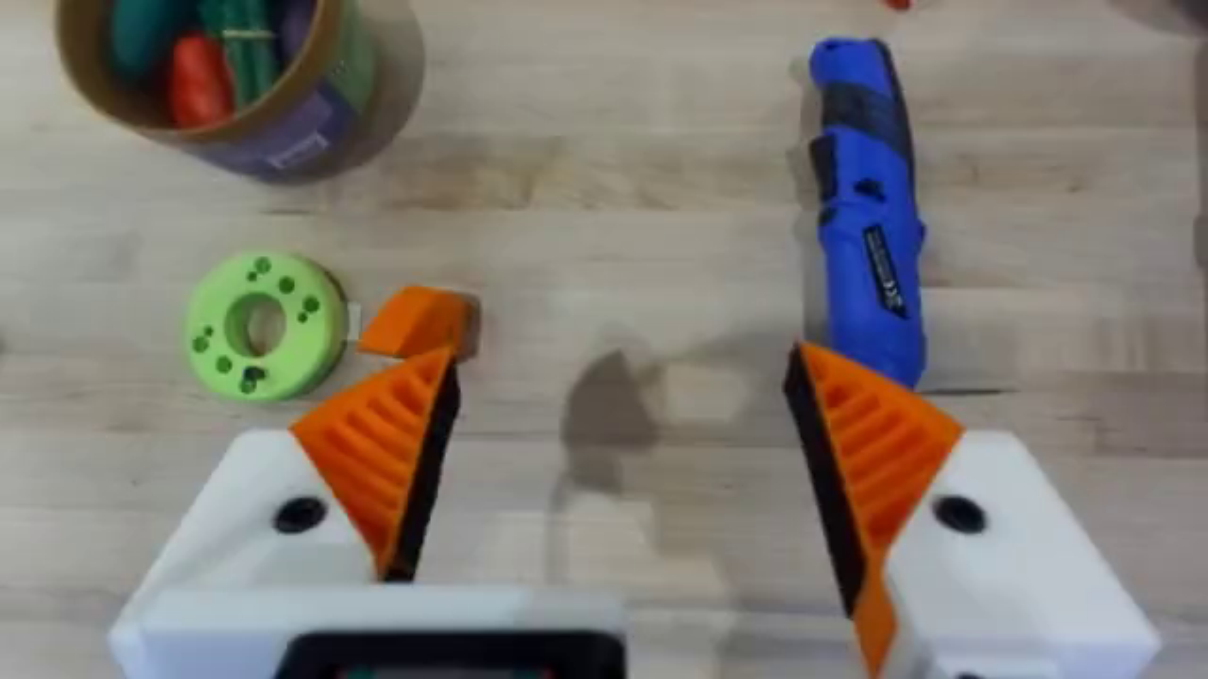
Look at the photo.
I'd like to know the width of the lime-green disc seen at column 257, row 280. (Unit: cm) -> ~9.1 cm
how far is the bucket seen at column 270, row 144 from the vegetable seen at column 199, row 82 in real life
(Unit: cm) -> ~5.7 cm
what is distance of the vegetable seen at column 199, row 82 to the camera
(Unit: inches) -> ~14.5 in
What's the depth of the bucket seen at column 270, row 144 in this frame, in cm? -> ~35.8 cm
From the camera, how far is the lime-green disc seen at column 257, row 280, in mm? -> ~398 mm
